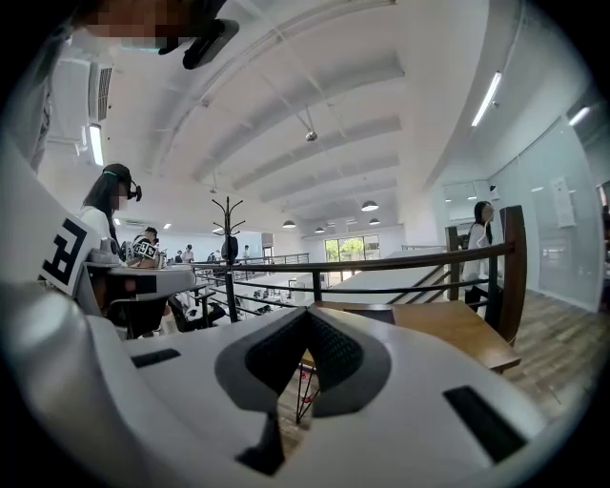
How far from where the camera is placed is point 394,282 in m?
2.33

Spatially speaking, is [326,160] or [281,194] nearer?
[326,160]

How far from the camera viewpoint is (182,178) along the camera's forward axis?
391.3cm

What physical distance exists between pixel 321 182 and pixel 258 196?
2.92 m

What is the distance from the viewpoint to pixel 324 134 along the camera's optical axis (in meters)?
3.20

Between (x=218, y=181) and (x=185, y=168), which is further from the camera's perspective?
(x=218, y=181)

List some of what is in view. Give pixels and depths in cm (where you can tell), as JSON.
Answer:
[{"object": "dark box", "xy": [381, 315], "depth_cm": 62.8}, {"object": "wooden table", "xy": [457, 329]}]

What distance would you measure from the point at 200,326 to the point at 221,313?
0.32 metres

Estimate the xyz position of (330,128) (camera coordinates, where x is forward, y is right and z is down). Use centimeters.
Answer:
(296.0, 56.4, -271.0)

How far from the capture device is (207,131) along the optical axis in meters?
2.44

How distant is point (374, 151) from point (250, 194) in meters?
5.16

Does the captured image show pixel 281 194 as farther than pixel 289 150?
Yes

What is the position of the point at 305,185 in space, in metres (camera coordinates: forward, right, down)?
(5.603, -0.057, -2.209)

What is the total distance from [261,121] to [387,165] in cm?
399.5

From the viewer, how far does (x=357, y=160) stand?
4.25 m

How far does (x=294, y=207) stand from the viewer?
6.92 meters

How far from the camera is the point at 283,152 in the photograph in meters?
3.83

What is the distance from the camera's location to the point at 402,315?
0.72 m
